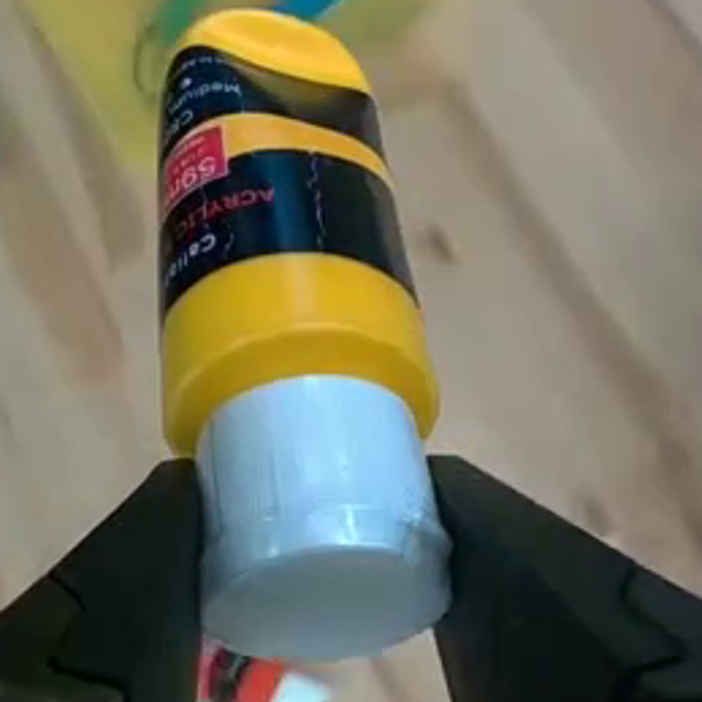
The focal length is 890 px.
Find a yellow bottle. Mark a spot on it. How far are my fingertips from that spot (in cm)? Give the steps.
Where the fingertips would meet: pixel (332, 508), depth: about 10.9 cm
Yellow bottle: pixel (296, 372), depth: about 10.0 cm
Ahead = object depth - fingertip depth = 10.0 - 10.9 = -0.9 cm
Right of the fingertips: about -0.5 cm
Down from the fingertips: about -1.7 cm
Total distance = sqrt(ahead^2 + right^2 + down^2) = sqrt((-0.9)^2 + (-0.5)^2 + (-1.7)^2) = 2.0 cm
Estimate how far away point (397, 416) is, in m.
0.100
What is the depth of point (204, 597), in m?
0.092
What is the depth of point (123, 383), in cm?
48.6
